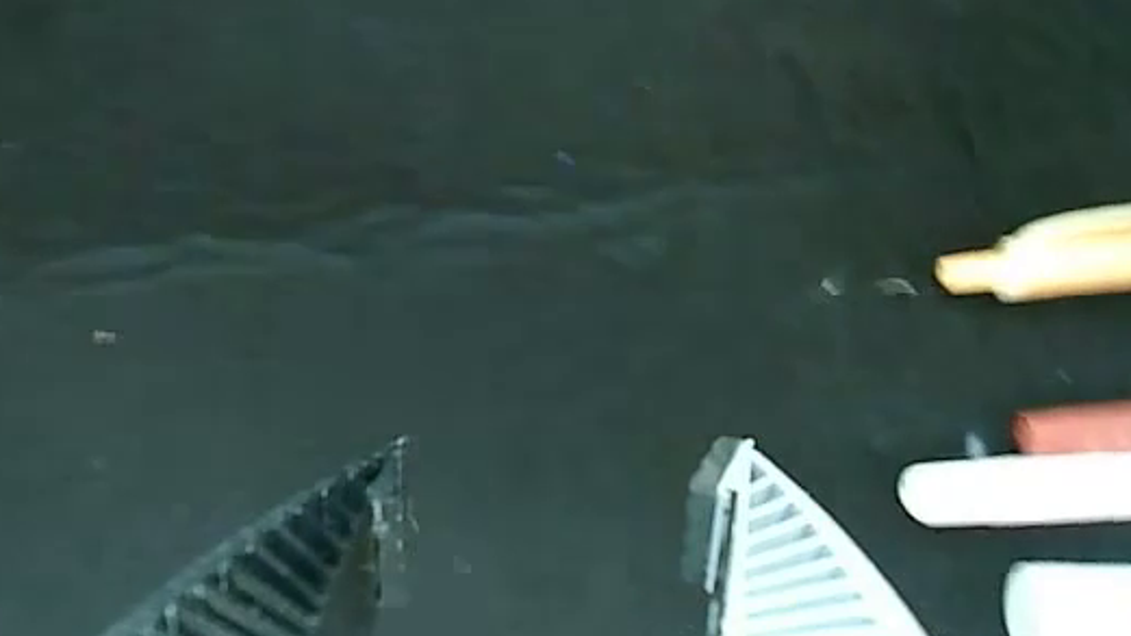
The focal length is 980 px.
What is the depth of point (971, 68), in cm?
21.4
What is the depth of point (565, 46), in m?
0.220
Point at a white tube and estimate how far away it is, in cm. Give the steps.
Location: (1021, 487)
Edge pixels: (1040, 453), (1042, 523)
Apparent size = sqrt((1042 - 1040)^2 + (523 - 453)^2) = 70 px
Real size: about 1.5 cm
Distance = focal length * real size / apparent size = 980 * 1.5 / 70 = 21.0 cm
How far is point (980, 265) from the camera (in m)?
0.211
